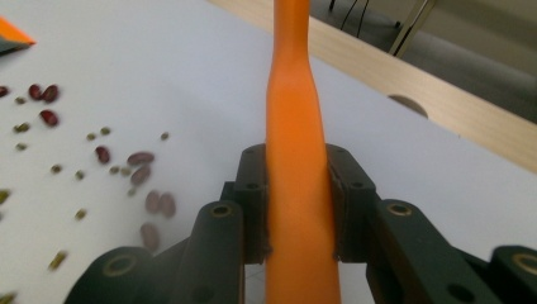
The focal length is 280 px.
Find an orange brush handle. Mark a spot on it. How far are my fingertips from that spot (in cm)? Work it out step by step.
Where the fingertips would meet: at (289, 167), depth: about 11.2 cm
Orange brush handle: at (303, 279), depth: about 7.4 cm
Forward = object depth - fingertip depth = 7.4 - 11.2 = -3.8 cm
Right of the fingertips: about 0.1 cm
Down from the fingertips: about 2.8 cm
Straight-line distance = sqrt(forward^2 + right^2 + down^2) = sqrt((-3.8)^2 + 0.1^2 + 2.8^2) = 4.7 cm
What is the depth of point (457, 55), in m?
1.518
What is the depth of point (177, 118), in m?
0.210
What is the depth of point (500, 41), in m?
1.037
